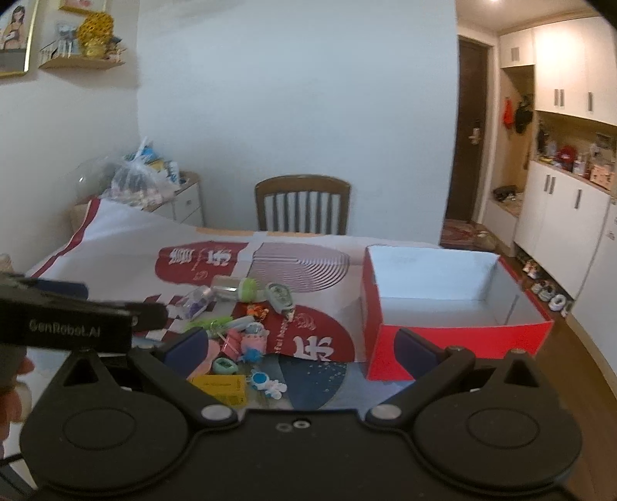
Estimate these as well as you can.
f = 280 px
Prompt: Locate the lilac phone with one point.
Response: lilac phone not found

